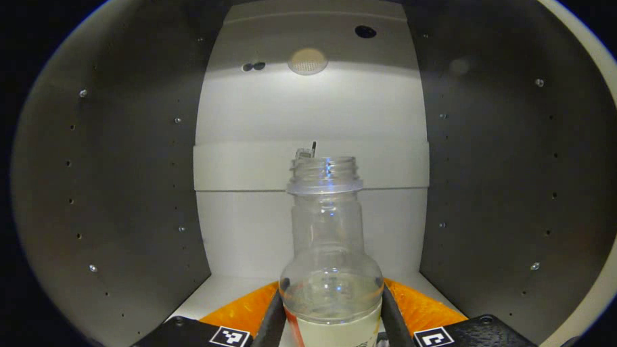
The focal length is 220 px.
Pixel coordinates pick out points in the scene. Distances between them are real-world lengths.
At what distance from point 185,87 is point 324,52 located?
223mm

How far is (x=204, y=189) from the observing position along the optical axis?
11.77 inches

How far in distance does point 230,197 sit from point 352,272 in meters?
0.240

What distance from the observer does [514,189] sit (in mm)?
115

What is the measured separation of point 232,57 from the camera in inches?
12.03

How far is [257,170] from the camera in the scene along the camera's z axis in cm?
29.1

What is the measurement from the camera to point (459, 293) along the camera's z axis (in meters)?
0.166

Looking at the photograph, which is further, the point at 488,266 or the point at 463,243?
the point at 463,243

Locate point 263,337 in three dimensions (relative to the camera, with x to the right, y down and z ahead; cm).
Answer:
(-2.5, 8.4, 7.0)

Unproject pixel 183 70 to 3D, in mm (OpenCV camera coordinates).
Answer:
(-190, -173, 239)

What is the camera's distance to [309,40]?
299mm

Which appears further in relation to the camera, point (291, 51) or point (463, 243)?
point (291, 51)

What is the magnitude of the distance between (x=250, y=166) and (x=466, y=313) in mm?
352

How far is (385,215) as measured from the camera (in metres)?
0.277

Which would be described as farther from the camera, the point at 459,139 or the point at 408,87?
the point at 408,87

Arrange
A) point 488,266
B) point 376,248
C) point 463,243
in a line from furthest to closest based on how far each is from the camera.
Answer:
point 376,248 > point 463,243 > point 488,266

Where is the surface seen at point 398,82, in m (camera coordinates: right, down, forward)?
(0.132, -0.165, 0.283)

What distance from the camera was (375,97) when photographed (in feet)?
0.935

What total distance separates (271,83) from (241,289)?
358 millimetres

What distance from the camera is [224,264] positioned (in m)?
0.304

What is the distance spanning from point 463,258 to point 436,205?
3.70 inches

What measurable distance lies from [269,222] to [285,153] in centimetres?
11.1

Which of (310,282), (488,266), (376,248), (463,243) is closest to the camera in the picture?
(310,282)
